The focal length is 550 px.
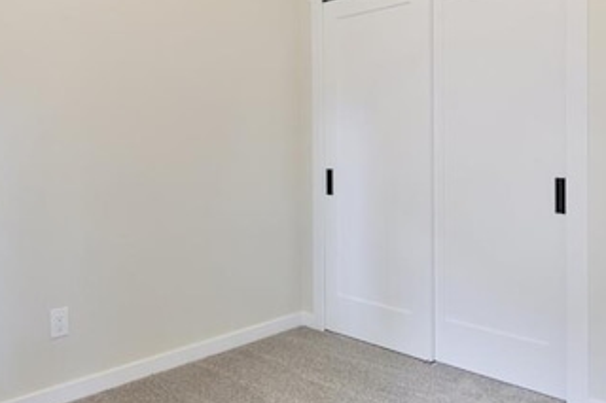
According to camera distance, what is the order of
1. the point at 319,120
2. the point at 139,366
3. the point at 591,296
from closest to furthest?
the point at 591,296 < the point at 139,366 < the point at 319,120

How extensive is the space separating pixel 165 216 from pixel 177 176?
22cm

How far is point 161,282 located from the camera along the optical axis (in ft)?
9.56

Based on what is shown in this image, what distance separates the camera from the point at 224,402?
2.58 m

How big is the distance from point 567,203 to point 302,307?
1.84 metres

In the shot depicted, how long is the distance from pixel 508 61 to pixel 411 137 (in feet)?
2.14

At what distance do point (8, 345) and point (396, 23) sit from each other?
2.46 meters

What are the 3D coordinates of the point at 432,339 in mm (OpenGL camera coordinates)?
(697, -729, -3009)

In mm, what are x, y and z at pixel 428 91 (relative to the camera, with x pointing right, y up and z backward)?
(673, 593, -2867)

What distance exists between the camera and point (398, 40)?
9.73ft

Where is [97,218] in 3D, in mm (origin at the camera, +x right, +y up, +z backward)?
(-981, -72, -2632)

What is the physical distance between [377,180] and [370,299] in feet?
2.32

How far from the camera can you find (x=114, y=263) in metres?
2.72

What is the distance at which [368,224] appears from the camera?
325 centimetres

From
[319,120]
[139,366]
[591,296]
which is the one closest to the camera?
[591,296]

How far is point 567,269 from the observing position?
7.92 ft

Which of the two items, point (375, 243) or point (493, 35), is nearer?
point (493, 35)

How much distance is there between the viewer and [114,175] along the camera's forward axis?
2.67m

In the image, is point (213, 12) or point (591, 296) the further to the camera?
point (213, 12)

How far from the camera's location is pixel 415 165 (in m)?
2.98

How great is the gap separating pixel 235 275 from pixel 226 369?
54 cm

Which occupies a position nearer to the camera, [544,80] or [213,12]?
[544,80]

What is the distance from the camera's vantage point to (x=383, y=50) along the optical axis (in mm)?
3051
